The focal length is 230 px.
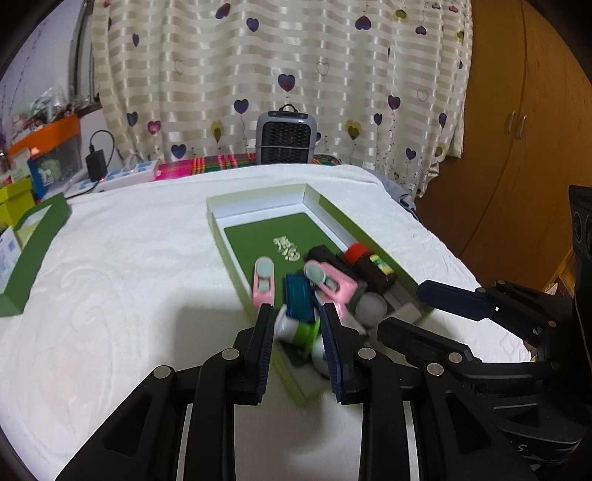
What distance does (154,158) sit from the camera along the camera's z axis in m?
0.559

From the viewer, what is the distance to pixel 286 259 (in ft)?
0.803

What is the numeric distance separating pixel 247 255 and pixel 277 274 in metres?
0.041

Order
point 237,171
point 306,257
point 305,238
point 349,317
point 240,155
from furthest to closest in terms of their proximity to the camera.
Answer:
1. point 240,155
2. point 237,171
3. point 305,238
4. point 306,257
5. point 349,317

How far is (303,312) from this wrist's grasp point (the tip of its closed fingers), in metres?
0.053

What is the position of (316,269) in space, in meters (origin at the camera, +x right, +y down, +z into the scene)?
(0.019, 0.016, 0.199)

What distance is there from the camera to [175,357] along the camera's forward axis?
0.151 meters

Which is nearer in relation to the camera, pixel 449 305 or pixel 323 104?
pixel 449 305

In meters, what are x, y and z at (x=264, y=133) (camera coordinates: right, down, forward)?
(-0.058, -0.224, 0.389)

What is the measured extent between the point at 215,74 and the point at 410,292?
0.702 metres

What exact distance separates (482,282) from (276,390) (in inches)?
38.54

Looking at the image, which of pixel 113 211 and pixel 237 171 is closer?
pixel 113 211

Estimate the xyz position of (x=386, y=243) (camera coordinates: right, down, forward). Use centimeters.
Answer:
(12.4, -1.0, 29.3)

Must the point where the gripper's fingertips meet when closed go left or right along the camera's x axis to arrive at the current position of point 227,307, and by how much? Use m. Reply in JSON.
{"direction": "left", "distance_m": 0.061}

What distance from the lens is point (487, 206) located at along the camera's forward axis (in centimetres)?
64.3

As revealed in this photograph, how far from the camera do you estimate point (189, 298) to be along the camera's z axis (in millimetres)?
196

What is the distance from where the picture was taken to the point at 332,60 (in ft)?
1.757

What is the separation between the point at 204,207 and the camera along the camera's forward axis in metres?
0.308

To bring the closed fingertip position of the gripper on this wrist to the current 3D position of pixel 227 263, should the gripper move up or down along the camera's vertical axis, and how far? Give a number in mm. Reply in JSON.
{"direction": "up", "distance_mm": 22}

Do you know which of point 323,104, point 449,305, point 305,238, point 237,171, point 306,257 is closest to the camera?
point 449,305

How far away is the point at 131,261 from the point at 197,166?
327mm

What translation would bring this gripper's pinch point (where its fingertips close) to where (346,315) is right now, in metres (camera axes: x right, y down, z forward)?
(0.042, 0.018, 0.046)

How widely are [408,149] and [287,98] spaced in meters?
0.526

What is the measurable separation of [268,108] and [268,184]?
39.3cm

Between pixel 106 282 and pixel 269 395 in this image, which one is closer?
pixel 269 395

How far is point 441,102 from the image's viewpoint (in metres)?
0.601

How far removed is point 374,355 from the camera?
0.241 feet
